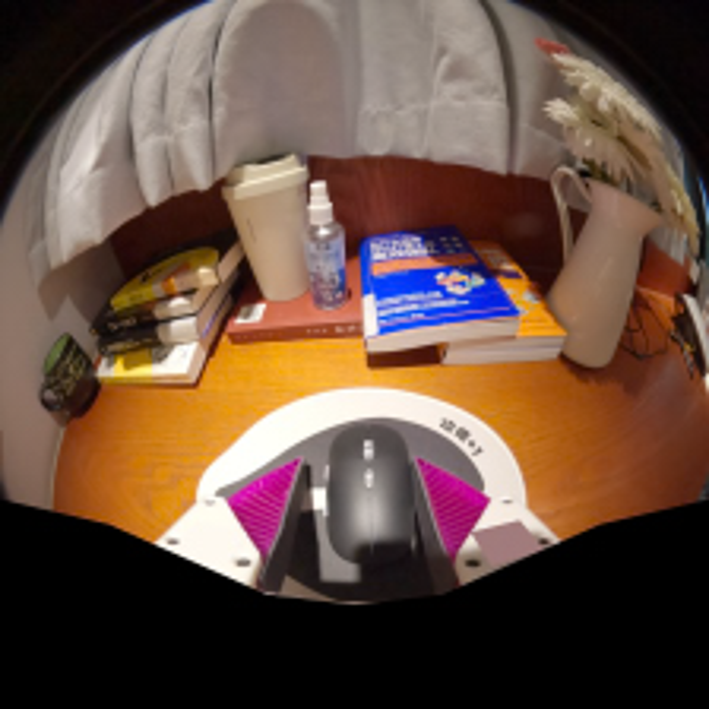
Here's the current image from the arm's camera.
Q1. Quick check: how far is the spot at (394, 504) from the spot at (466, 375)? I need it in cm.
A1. 15.3 centimeters.

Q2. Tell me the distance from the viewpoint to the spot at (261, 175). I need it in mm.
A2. 205 millimeters.

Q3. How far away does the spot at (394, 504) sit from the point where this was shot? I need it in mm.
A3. 156 millimeters.

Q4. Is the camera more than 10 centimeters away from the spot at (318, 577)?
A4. Yes.

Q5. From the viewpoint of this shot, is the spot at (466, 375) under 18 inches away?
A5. Yes.

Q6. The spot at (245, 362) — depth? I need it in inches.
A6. 11.4 inches.

